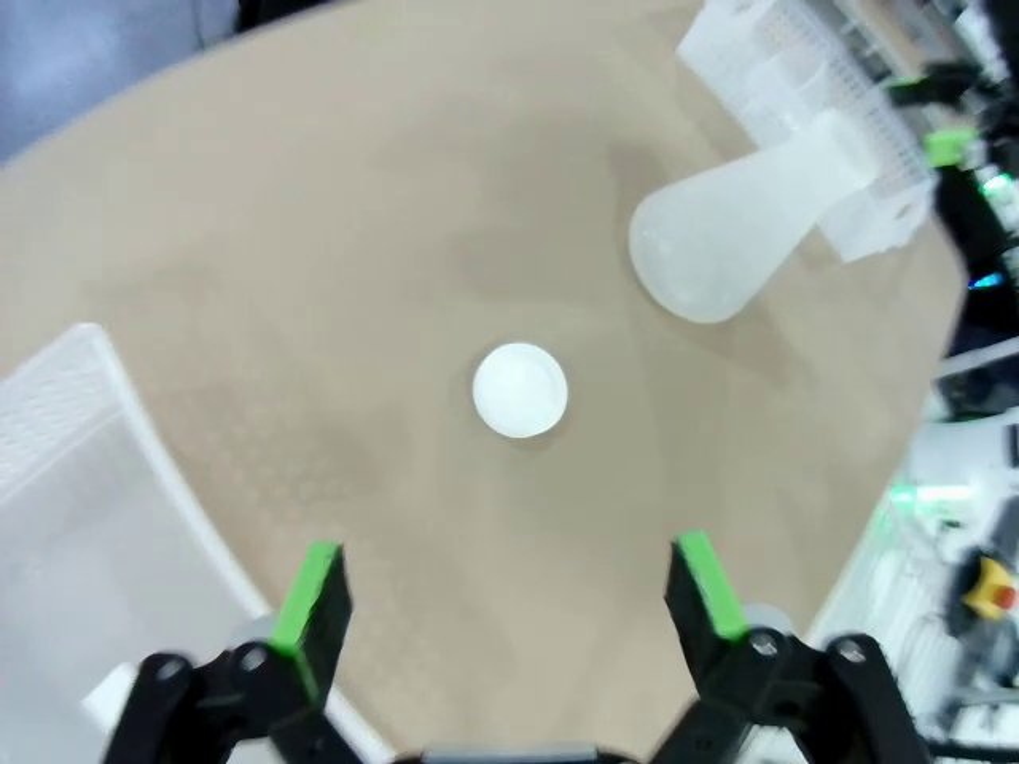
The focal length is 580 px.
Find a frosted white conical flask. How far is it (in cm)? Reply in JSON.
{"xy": [733, 223], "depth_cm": 32.3}
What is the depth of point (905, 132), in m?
0.498
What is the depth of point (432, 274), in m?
0.328
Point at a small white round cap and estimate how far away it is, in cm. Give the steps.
Pixel: (521, 390)
Endpoints: (472, 390), (567, 390)
Size in the image = 567 - 472 = 95 px
Actual size ~ 5.5 cm
Distance from the camera = focal length * actual size / size in the image = 580 * 5.5 / 95 = 33.6 cm
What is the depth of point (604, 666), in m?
0.307
